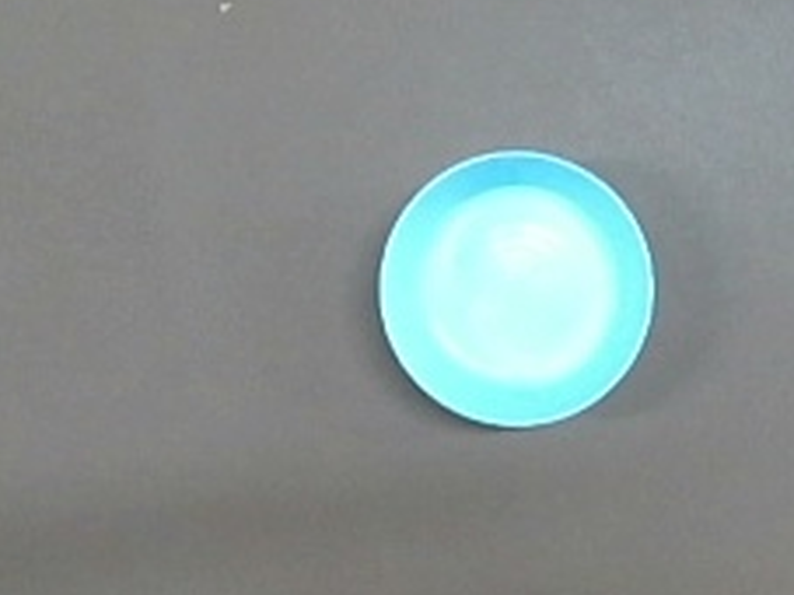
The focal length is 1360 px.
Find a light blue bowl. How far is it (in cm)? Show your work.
Location: (512, 281)
Opposite edges: (515, 152), (515, 425)
Size in the image = 425 - 152 = 273 px
Real size ≈ 12.2 cm
Distance = focal length × real size / size in the image = 1360 × 12.2 / 273 = 60.8 cm
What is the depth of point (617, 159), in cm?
62.9
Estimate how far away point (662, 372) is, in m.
0.64
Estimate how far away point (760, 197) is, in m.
0.63
